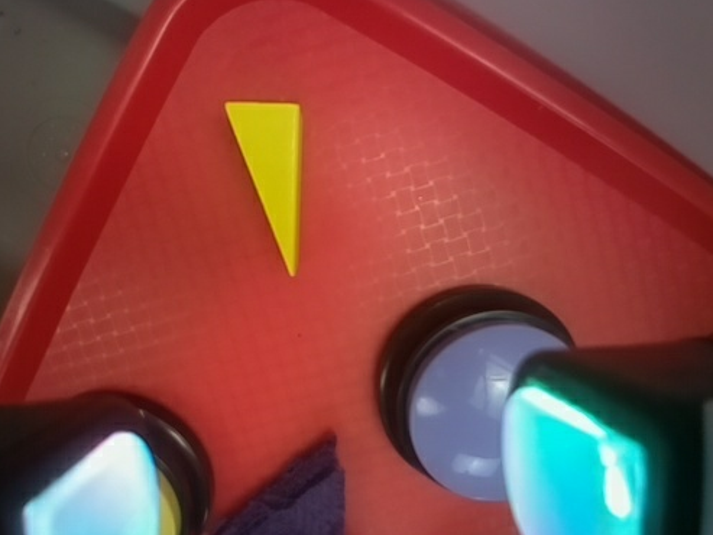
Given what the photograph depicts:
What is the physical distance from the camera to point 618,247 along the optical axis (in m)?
0.200

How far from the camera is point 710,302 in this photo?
207 millimetres

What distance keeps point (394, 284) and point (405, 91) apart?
0.250ft

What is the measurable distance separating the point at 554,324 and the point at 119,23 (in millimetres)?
206

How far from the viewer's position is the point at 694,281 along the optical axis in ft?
0.672

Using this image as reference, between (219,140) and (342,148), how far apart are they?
1.90 inches

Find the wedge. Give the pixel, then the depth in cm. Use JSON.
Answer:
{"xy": [271, 175], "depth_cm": 16.3}

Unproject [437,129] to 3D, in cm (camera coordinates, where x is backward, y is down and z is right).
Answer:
(-18.8, -5.4, 3.2)

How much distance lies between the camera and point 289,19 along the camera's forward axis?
0.178 metres

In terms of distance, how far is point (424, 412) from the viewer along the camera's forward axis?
0.175m

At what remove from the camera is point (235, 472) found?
0.202 meters

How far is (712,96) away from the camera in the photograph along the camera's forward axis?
186 millimetres

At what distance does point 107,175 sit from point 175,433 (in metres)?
0.106

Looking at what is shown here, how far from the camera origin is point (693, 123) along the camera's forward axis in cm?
18.7

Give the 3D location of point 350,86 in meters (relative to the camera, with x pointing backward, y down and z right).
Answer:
(-0.184, -0.071, -0.002)
